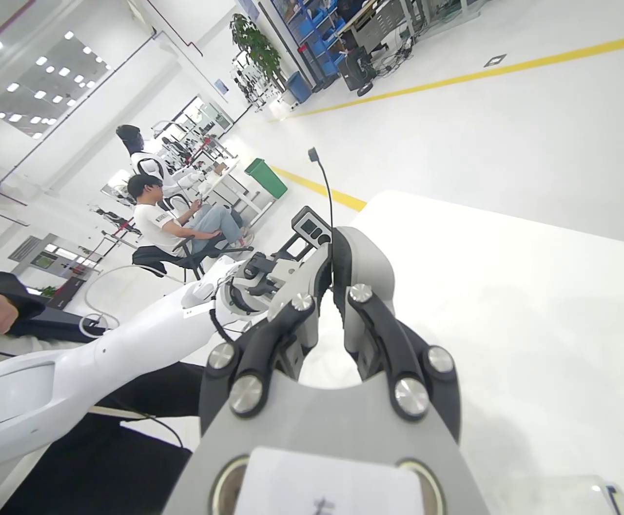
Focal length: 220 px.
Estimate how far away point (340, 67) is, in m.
3.353
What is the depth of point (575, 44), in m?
1.411
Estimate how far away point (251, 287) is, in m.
0.200
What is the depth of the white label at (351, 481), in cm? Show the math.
Physical size ≈ 3.6 cm
Edge pixels: (243, 481), (419, 481)
Size in pixels = 419 - 243 = 176 px
Distance = focal length × physical size / size in pixels = 220 × 3.6 / 176 = 4.5 cm
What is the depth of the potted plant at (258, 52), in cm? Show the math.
Physical size ≈ 50.6 cm
Edge pixels: (251, 59), (270, 42)
Size in pixels = √((270 - 251)² + (59 - 42)²) = 25 px
Distance = focal length × physical size / size in pixels = 220 × 50.6 / 25 = 445.3 cm
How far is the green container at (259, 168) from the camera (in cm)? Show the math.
Physical size ≈ 49.8 cm
Edge pixels: (251, 163), (284, 192)
Size in pixels = √((284 - 251)² + (192 - 163)²) = 44 px
Distance = focal length × physical size / size in pixels = 220 × 49.8 / 44 = 249.0 cm
